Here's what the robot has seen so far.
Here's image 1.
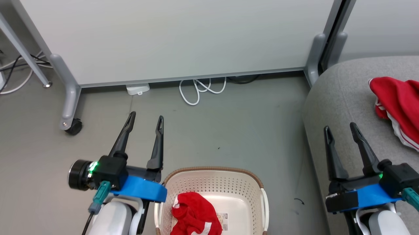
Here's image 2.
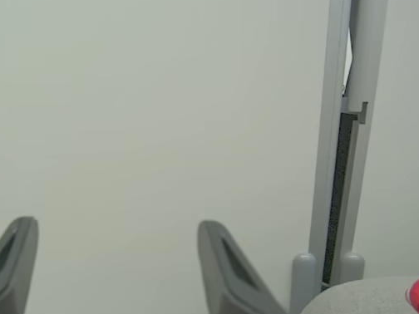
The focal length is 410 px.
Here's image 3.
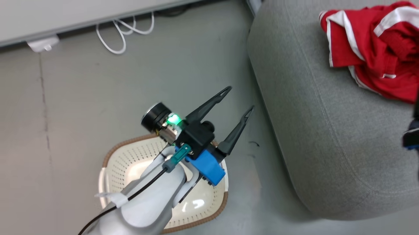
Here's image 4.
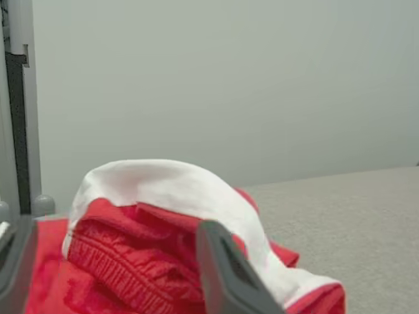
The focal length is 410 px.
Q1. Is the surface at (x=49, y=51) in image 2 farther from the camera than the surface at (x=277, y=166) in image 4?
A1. Nope

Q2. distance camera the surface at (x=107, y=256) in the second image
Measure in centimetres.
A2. 74.4 centimeters

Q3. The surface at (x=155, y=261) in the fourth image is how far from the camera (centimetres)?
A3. 20.5 centimeters

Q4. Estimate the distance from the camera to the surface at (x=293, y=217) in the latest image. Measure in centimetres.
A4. 45.4 centimeters

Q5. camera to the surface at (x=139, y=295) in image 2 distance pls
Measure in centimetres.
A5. 76.9 centimeters

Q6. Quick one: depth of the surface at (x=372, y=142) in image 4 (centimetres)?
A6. 113.8 centimeters

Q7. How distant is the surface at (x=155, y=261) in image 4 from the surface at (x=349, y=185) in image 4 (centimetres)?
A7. 39.9 centimeters

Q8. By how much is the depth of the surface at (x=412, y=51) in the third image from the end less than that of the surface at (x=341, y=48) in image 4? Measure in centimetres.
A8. 25.7 centimeters

